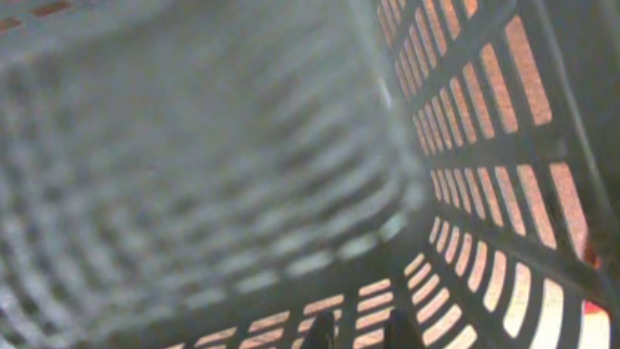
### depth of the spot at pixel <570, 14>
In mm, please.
Approximately 82mm

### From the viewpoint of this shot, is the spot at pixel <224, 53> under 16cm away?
No

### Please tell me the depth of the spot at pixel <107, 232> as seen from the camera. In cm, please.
Approximately 34.9cm

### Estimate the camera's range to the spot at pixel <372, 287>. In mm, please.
Approximately 307mm

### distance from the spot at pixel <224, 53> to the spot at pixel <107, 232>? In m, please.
Approximately 0.147m

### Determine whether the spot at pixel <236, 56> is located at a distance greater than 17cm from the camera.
Yes

